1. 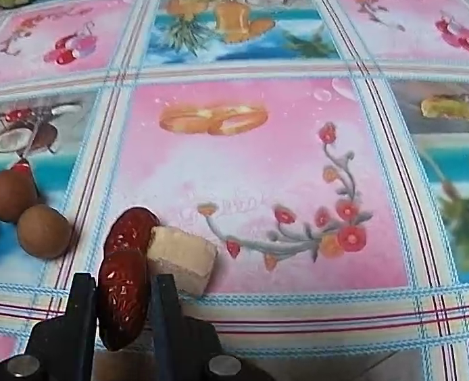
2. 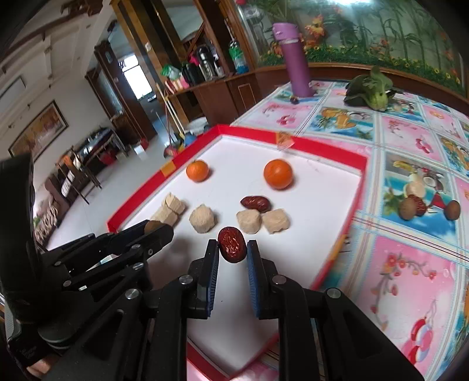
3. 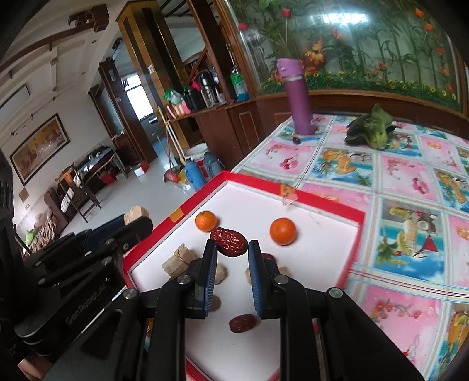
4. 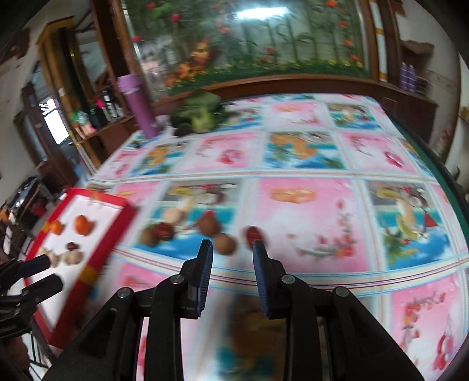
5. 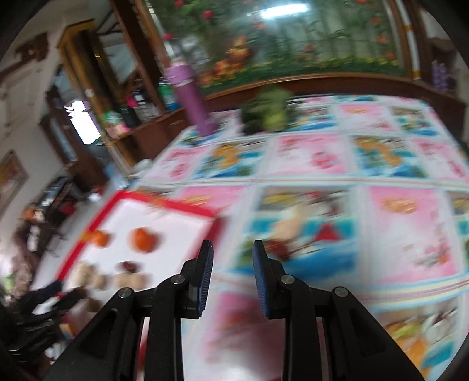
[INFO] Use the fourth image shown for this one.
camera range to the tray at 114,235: 207 millimetres
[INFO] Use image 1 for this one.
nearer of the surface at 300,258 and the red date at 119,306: The red date at 119,306
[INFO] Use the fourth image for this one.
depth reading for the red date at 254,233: 181 millimetres
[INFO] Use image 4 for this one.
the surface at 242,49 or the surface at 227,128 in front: The surface at 227,128
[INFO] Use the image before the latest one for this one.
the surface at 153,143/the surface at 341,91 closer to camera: The surface at 153,143
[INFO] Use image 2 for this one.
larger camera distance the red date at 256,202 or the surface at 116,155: The surface at 116,155
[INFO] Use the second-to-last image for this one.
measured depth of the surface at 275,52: 893 millimetres
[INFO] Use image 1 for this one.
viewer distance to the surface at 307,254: 155 millimetres
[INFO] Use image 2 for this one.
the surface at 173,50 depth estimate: 1456 millimetres
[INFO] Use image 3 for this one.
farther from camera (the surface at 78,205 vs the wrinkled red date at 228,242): The surface at 78,205
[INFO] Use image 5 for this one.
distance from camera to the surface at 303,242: 171 millimetres
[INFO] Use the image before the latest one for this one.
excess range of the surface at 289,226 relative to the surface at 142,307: 116 millimetres
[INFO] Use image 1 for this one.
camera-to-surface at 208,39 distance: 261 millimetres
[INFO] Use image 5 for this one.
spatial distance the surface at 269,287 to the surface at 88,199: 4011 millimetres
